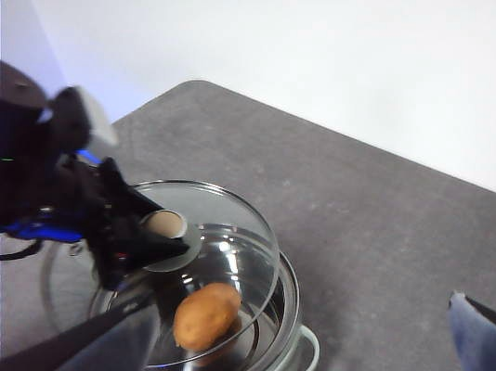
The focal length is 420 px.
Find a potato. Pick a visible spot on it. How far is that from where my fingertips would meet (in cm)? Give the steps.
Where the fingertips would meet: pixel (304, 301), depth ≈ 13.4 cm
Potato: pixel (205, 314), depth ≈ 50.5 cm
Forward = object depth − fingertip depth = 50.5 − 13.4 = 37.1 cm
Right of the fingertips ≈ -11.9 cm
Down from the fingertips ≈ 8.7 cm
Total distance = √(forward² + right² + down²) = √(37.1² + (-11.9)² + 8.7²) = 39.9 cm
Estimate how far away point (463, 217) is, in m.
0.759
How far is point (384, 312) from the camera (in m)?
0.627
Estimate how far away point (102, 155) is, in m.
0.345
